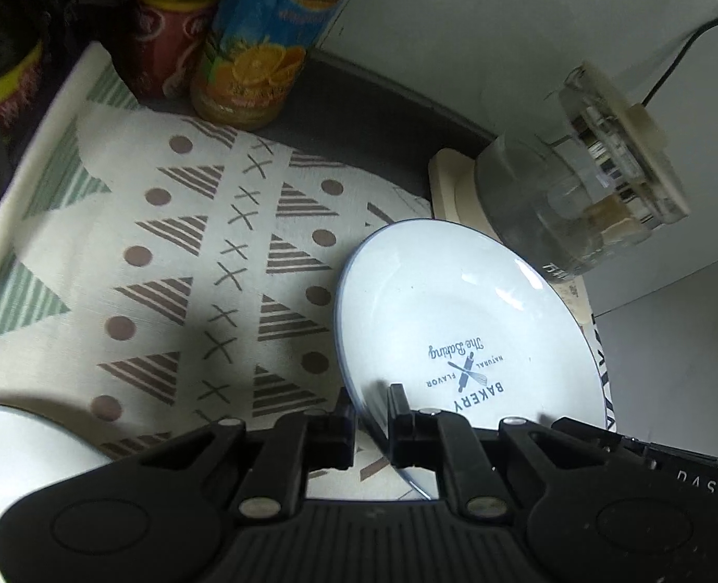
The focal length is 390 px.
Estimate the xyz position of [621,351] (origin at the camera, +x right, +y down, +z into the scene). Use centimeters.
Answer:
(68.7, 15.2, 83.6)

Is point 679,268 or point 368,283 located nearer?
point 368,283

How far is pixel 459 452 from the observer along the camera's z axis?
80 mm

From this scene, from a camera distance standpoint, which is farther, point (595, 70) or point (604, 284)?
point (604, 284)

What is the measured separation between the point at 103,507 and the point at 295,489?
38 mm

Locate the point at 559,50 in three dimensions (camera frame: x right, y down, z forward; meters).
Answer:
(0.184, -0.228, 0.274)

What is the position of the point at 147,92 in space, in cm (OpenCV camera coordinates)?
(-16.4, -15.4, 23.7)

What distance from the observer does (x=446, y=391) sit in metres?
0.183

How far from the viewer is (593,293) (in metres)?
0.781

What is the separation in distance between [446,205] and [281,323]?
0.175m

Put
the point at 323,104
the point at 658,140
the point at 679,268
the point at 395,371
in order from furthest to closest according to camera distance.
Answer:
the point at 679,268, the point at 323,104, the point at 658,140, the point at 395,371

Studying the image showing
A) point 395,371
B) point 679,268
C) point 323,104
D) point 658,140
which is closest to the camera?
point 395,371

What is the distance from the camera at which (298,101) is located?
0.296m

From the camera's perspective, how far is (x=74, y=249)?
184 millimetres

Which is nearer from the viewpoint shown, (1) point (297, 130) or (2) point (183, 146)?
(2) point (183, 146)

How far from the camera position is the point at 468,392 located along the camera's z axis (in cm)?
18.7

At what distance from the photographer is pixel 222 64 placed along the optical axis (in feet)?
0.705

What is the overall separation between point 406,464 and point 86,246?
8.28 inches

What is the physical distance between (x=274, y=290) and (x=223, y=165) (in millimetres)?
100

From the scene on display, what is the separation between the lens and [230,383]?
204 millimetres

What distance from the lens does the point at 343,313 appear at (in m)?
0.161

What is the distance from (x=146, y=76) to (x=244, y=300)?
0.189 meters

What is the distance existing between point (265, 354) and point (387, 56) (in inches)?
10.81
